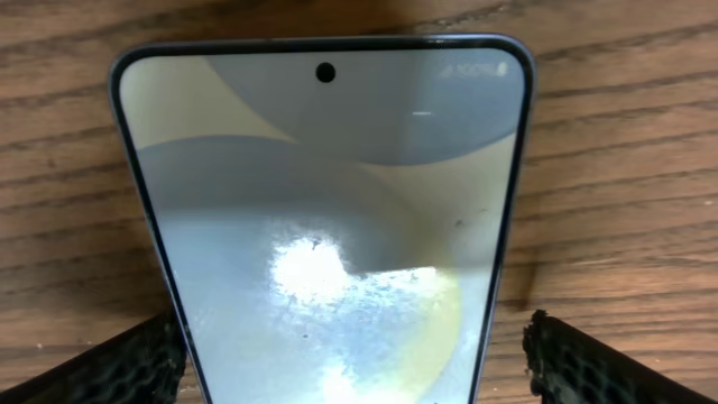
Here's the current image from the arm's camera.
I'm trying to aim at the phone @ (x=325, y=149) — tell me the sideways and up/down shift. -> 5 mm to the left and 51 mm up
